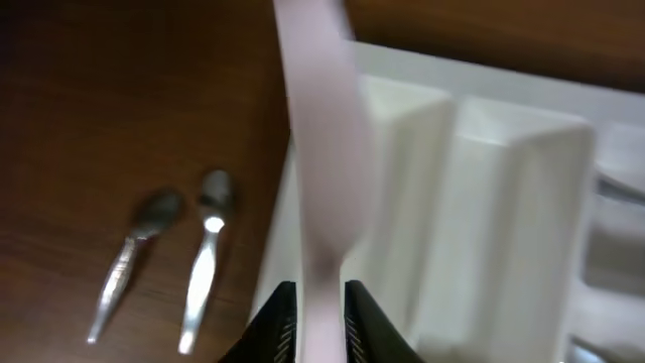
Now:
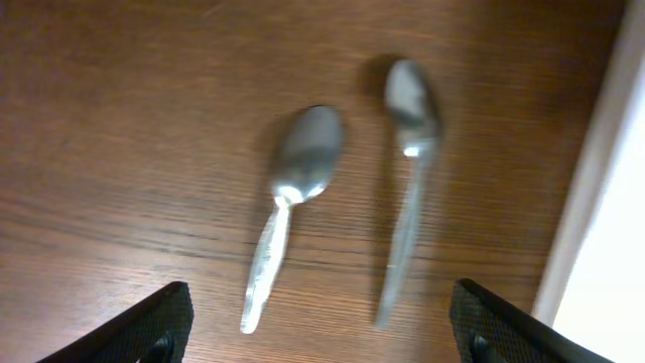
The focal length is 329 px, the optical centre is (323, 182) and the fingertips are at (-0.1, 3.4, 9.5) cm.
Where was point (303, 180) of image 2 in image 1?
[150, 228]
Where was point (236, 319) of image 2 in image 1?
[87, 331]
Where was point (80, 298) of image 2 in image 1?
out of view
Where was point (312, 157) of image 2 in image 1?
[159, 217]
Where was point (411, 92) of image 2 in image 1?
[220, 189]
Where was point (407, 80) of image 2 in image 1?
[219, 182]
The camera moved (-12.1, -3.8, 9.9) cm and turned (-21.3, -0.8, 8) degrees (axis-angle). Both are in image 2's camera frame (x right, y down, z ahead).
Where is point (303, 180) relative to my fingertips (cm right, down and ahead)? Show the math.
Match in image 1: (150, 228)
Lens distortion: small
Corrected for the turn = (150, 228) rotated by (21.3, 0.8, -8) degrees = (155, 128)
Shift in x = 155 − 303 = -148 px
Pixels from centre = 155 − 323 = -168 px
Depth = (focal length × move right − pixels from centre × move ahead) ÷ shift = (329 × (-12.1) − (-168) × 9.9) ÷ (-148) = (-3980.9 − (-1663.2)) ÷ (-148) = -2317.7 ÷ (-148) = 15.7 cm
Right of the camera = (x − centre x) × depth ÷ focal length = (303 − 323) × 15.7 ÷ 329 = -1.0 cm
Down from the camera = (y − centre y) × depth ÷ focal length = (180 − 182) × 15.7 ÷ 329 = -0.1 cm
Offset = (right, down, depth) − fingertips = (-1.0, -0.1, 15.7) − (-0.1, 3.4, 9.5) = (-0.9, -3.5, 6.2) cm
Is that point where the fingertips would close? no
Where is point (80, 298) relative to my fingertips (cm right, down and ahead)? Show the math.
Match in image 1: out of view, so can't triangulate
Depth by eye ≈ 18.7 cm
Right of the camera ≈ -14.1 cm
Down from the camera ≈ 6.7 cm
Offset = (right, down, depth) − fingertips = (-14.1, 6.7, 18.7) − (-0.1, 3.4, 9.5) = (-14.0, 3.3, 9.2) cm
Is that point where the fingertips would close? no
